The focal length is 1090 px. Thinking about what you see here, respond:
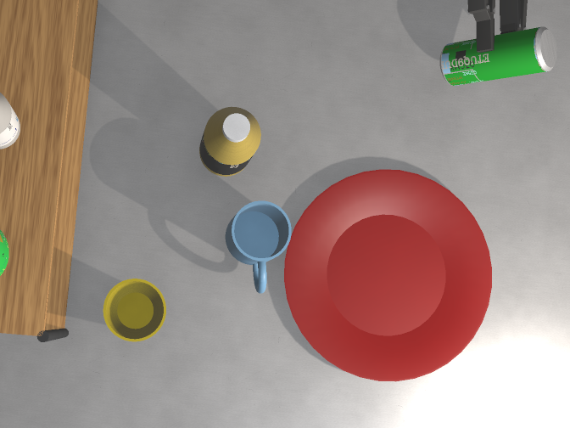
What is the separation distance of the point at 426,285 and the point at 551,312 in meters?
0.17

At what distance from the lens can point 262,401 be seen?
1.34 m

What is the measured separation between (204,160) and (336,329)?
265 millimetres

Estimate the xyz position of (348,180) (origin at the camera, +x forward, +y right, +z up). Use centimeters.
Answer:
(136.6, 7.9, 4.2)

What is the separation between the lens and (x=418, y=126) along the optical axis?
1402mm

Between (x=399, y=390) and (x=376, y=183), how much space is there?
25.9 cm

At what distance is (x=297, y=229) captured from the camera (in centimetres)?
135.2

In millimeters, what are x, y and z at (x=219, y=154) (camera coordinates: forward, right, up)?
(1239, -75, 67)

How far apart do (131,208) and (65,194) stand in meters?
0.08

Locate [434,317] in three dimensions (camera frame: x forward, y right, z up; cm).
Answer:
(137.6, 18.8, -12.9)

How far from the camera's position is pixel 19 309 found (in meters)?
1.04

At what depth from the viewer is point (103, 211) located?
4.399 feet

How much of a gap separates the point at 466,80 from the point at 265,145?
26.2 cm

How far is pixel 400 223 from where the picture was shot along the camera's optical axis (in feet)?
4.54

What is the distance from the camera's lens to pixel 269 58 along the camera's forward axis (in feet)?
4.55

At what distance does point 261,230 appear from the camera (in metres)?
1.36

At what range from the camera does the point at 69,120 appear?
1333 millimetres

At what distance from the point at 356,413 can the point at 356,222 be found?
0.24m
